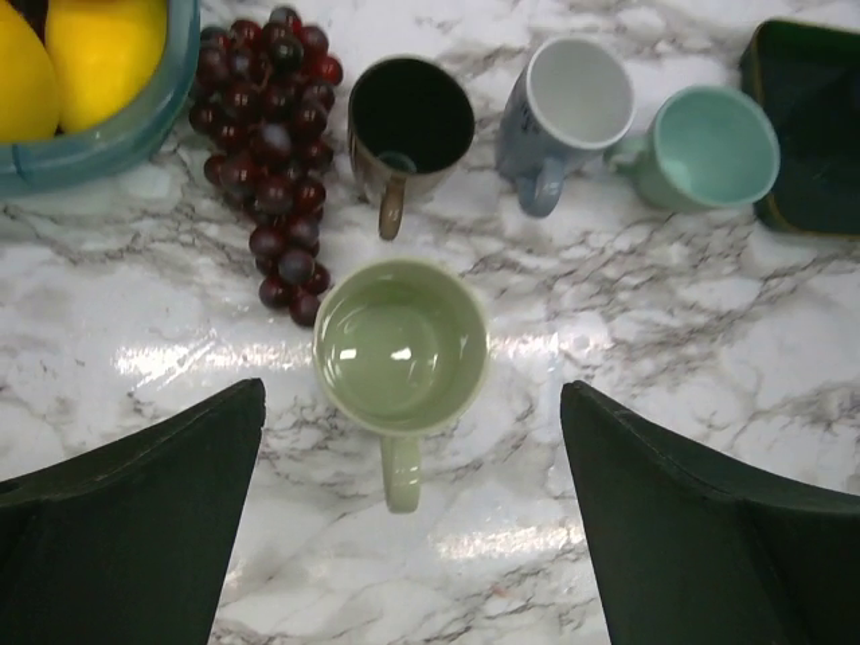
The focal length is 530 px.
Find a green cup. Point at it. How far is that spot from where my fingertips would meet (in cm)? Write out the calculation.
Where the fingertips would meet: pixel (411, 395), depth ≈ 14.9 cm
Green cup: pixel (706, 155), depth ≈ 38.8 cm
Forward = object depth - fingertip depth = 38.8 - 14.9 = 23.9 cm
Right of the fingertips ≈ 20.9 cm
Down from the fingertips ≈ -14.8 cm
Total distance = √(forward² + right² + down²) = √(23.9² + 20.9² + (-14.8)²) = 35.0 cm
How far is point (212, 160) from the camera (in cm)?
30.7
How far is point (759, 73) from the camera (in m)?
0.41
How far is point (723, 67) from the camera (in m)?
0.43
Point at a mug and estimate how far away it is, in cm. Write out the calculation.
Position in the image: (569, 108)
Opposite edges: (502, 175), (615, 56)
Apparent size = √((615 - 502)² + (175 - 56)²) = 164 px
Actual size ≈ 9.8 cm
Distance from the camera = focal length · actual size / apparent size = 530 · 9.8 / 164 = 31.7 cm
